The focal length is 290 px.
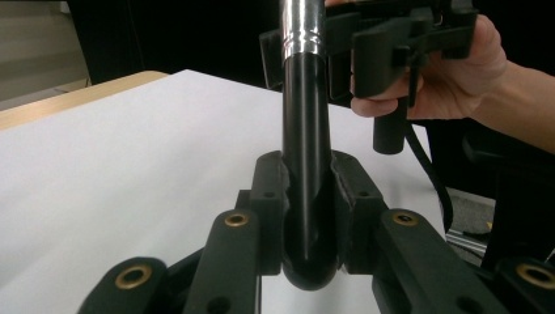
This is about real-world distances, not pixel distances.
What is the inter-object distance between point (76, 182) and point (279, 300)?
223 millimetres

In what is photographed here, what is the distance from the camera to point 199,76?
1.931 feet

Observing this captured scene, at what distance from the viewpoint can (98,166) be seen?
0.298 meters

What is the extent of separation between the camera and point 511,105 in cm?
24.5

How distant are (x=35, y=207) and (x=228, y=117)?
262mm

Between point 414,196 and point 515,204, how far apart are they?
148mm

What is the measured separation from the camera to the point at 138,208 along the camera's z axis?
25.6 cm

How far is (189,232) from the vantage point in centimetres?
24.1

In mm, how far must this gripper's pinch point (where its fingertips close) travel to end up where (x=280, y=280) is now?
132

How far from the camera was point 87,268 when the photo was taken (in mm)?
200

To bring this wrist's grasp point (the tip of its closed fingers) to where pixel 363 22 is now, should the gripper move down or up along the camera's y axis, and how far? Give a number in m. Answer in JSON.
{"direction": "up", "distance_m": 0.092}

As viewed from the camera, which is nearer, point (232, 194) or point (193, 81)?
point (232, 194)

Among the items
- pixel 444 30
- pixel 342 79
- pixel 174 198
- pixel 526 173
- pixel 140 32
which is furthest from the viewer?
pixel 140 32

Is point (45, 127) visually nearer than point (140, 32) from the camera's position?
Yes

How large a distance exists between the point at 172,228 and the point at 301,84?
0.198 metres

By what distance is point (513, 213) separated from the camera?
36.5cm

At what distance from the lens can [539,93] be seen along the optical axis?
0.791 feet

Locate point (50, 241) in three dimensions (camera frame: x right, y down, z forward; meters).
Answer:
(-0.174, 0.064, 0.215)

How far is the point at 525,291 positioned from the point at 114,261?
0.234m

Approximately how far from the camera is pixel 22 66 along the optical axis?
4.243 ft

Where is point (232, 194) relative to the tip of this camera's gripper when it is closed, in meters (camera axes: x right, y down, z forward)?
(-0.056, 0.030, 0.176)

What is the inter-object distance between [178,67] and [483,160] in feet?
4.061

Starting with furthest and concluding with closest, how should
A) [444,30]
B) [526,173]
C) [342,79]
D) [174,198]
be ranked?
1. [526,173]
2. [174,198]
3. [342,79]
4. [444,30]

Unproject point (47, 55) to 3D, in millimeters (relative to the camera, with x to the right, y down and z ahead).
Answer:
(-1123, -496, 1374)

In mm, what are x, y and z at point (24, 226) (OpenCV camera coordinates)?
(-200, 55, 223)

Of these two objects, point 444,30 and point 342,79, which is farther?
point 342,79

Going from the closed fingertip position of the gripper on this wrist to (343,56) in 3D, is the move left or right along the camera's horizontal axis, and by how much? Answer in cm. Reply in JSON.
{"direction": "right", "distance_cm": 3.5}
